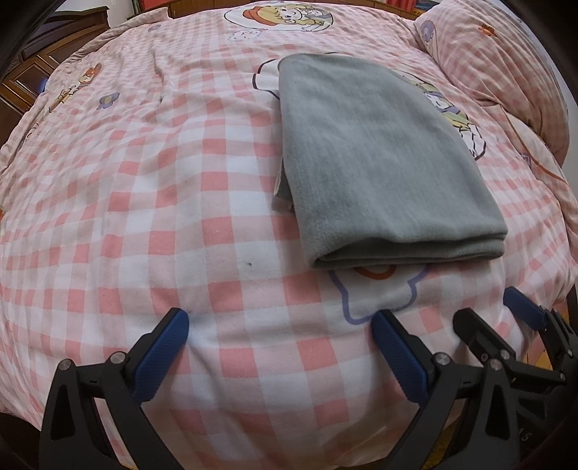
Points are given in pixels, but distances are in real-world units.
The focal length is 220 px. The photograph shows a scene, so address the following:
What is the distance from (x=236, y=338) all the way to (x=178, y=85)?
0.321m

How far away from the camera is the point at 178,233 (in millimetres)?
111

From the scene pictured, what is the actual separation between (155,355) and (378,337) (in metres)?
0.098

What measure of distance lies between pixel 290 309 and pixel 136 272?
84 millimetres

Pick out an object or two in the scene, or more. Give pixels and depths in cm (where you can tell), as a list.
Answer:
- pink checked pillow (506, 61)
- grey pants (379, 159): 10.3 cm
- pink checked bed cover (151, 202): 12.4 cm

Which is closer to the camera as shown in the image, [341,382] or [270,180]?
[341,382]

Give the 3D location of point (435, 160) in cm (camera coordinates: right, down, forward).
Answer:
(10.0, -5.6, 10.8)

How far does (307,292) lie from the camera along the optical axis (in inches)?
3.86

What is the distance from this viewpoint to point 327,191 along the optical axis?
8.9cm

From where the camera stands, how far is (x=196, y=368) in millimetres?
85

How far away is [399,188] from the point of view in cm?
9.5

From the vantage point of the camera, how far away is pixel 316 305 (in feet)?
0.313

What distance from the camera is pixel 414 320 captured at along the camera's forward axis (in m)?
0.097

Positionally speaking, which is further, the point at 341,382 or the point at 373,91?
the point at 373,91

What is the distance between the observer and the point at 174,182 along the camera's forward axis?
5.10 inches

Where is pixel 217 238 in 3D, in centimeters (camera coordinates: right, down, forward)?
(-3.1, -0.4, 10.8)

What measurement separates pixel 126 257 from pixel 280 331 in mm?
95

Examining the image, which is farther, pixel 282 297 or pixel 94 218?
pixel 94 218
